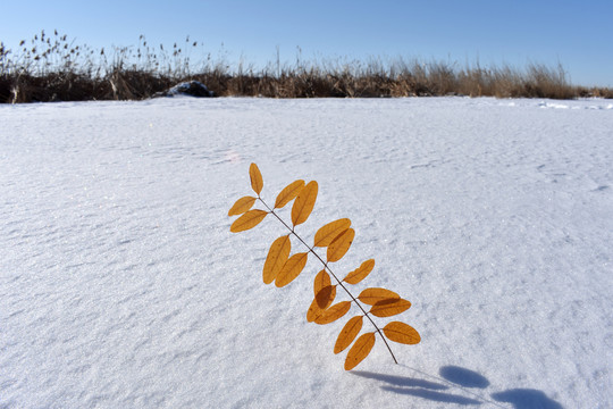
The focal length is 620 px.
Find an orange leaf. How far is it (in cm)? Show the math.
Position in the image: (276, 258)
Endpoints: (265, 283), (286, 235)
Size in the image = √((286 − 265)² + (283 − 235)²) = 52 px
Actual size ≈ 4.2 cm
Distance from the camera = focal length × actual size / size in the image = 620 × 4.2 / 52 = 50.1 cm
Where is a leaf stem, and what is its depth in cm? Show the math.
Position in the image: (333, 275)
Endpoints: (259, 195), (397, 362)
Size in the image = √((397 − 259)² + (362 − 195)²) = 217 px
Actual size ≈ 17.3 cm
Distance from the camera = focal length × actual size / size in the image = 620 × 17.3 / 217 = 49.4 cm
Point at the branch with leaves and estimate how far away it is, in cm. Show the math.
Position in the image: (324, 280)
Endpoints: (249, 168), (396, 361)
Size in the image = √((396 − 249)² + (361 − 168)²) = 243 px
Actual size ≈ 19.9 cm
Distance from the camera = focal length × actual size / size in the image = 620 × 19.9 / 243 = 50.8 cm
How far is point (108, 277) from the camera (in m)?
0.68
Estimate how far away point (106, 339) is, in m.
0.56
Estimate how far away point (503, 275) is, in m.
0.68
